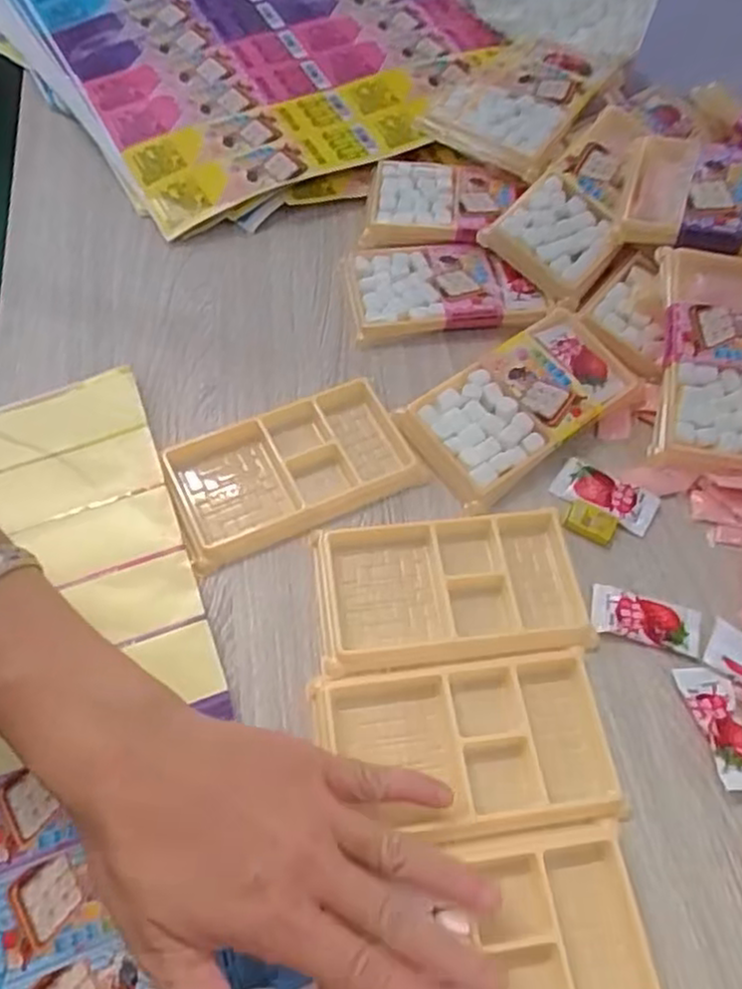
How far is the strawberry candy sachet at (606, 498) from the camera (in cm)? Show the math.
Edge pixels: (557, 474), (654, 520)
Physical size: about 6.1 cm
Apparent size = sqrt((654 - 557)^2 + (520 - 474)^2) = 107 px
Focal length: about 730 px
Distance = focal length * physical size / apparent size = 730 * 6.1 / 107 = 41.6 cm
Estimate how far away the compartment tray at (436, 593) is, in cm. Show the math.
Edge pixels: (318, 607), (576, 576)
Physical size: about 13.5 cm
Apparent size = sqrt((576 - 318)^2 + (607 - 576)^2) = 260 px
Distance = focal length * physical size / apparent size = 730 * 13.5 / 260 = 37.9 cm
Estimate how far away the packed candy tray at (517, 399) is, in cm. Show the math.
Edge pixels: (431, 470), (601, 343)
Physical size: about 12.4 cm
Apparent size = sqrt((601 - 431)^2 + (470 - 343)^2) = 212 px
Distance = focal length * physical size / apparent size = 730 * 12.4 / 212 = 42.7 cm
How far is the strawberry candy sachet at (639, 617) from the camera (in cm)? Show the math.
Edge pixels: (590, 606), (700, 636)
Physical size: about 5.8 cm
Apparent size = sqrt((700 - 590)^2 + (636 - 606)^2) = 114 px
Distance = focal length * physical size / apparent size = 730 * 5.8 / 114 = 37.1 cm
